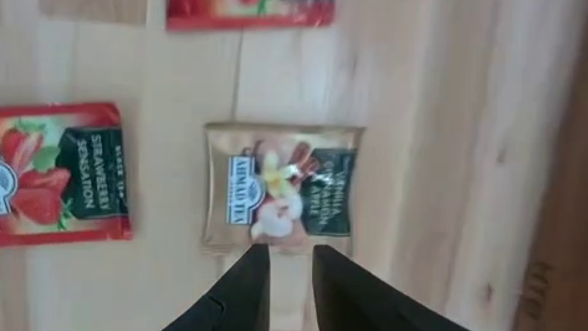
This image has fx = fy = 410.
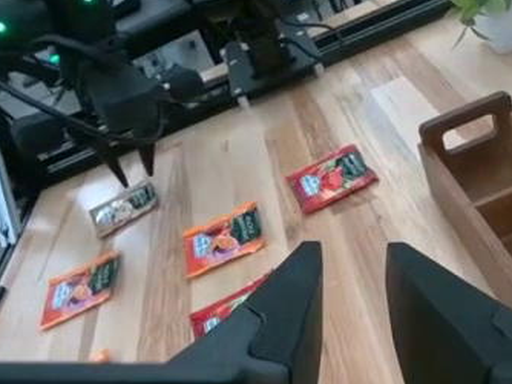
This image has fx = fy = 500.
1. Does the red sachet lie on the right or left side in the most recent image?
Right.
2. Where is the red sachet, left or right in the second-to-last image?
Left.
